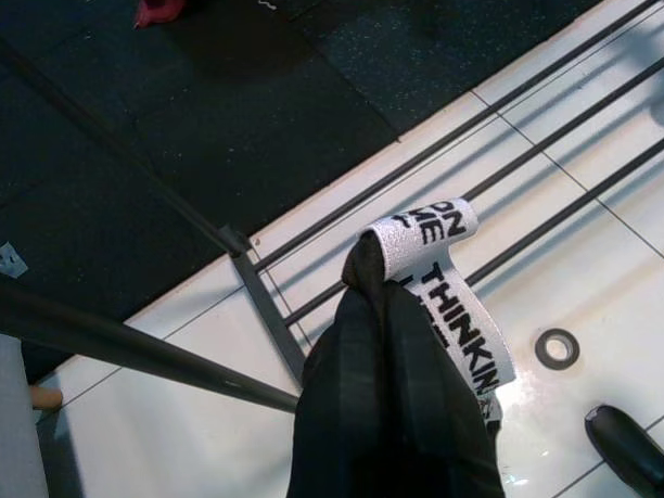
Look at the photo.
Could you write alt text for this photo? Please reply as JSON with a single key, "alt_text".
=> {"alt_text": "A black gripper holds a white strap with black lettering above a metal rack on a pale tiled floor."}
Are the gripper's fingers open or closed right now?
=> The gripper is closed, with its fingertips pinched together on the strap.
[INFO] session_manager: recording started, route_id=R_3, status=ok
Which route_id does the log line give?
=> The log line gives the route_id as R_3.
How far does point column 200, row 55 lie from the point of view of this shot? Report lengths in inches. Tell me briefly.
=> 41.9 inches or so.
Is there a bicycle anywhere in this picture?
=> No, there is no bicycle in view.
